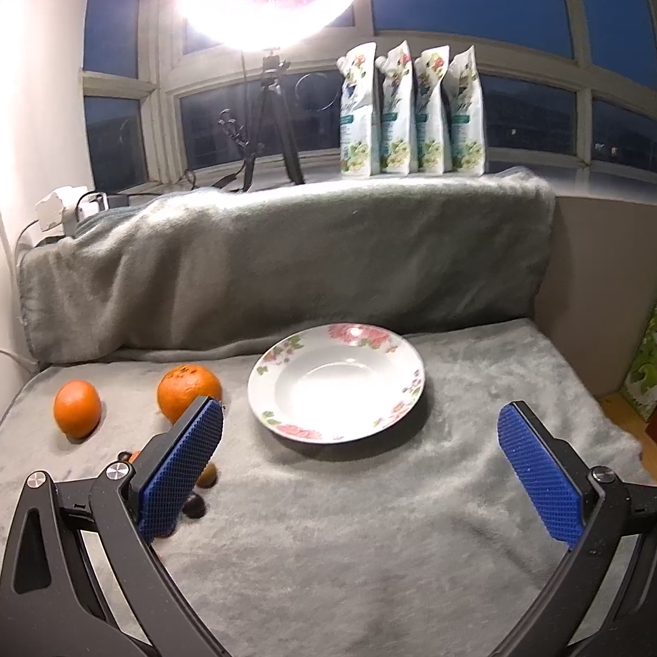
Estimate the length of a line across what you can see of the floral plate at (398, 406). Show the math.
Real size ≈ 17.7 cm
Edges: (248, 399), (423, 368)
Size in pixels = √((423 − 248)² + (399 − 368)²) = 178 px
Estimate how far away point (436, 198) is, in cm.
35.6
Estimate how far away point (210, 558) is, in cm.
18.1
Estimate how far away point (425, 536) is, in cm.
19.7
